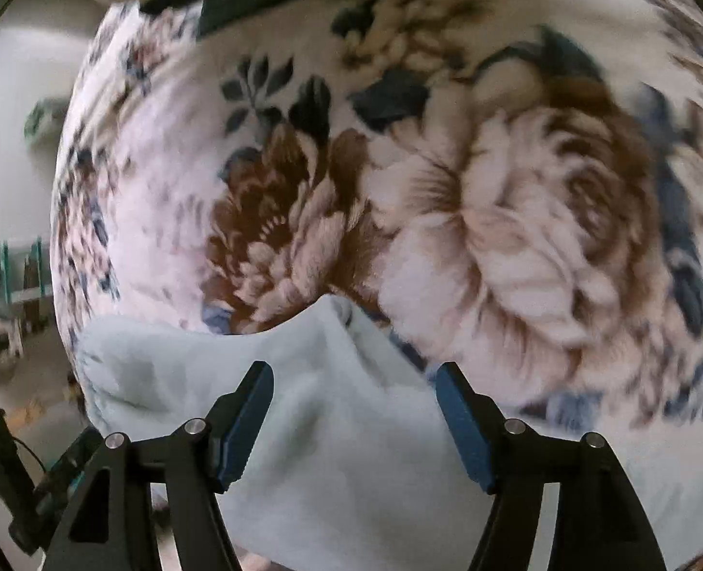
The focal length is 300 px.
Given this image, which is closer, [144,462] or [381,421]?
[144,462]

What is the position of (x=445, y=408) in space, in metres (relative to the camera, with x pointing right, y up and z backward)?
(0.034, -0.044, -0.097)

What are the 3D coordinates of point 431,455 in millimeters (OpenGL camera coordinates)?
(35, -76, -112)

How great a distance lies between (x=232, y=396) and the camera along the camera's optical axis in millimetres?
83

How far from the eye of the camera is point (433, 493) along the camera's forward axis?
0.104 metres

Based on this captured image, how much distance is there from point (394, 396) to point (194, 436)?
0.091m

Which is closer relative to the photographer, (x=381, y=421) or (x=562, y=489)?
(x=562, y=489)

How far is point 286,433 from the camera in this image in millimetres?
132

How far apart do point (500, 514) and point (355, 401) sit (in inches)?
3.84

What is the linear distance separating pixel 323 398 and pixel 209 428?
3.03 inches

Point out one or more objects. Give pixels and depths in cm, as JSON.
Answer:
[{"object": "pants", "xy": [346, 444], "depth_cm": 12.6}]

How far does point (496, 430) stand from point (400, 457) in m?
0.064

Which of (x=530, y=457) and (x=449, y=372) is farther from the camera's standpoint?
(x=449, y=372)

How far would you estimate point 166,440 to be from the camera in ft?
0.206

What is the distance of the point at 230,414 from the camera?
0.075m

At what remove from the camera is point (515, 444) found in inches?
2.44

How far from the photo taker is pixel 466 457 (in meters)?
0.074

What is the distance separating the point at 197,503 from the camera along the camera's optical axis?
0.044 m
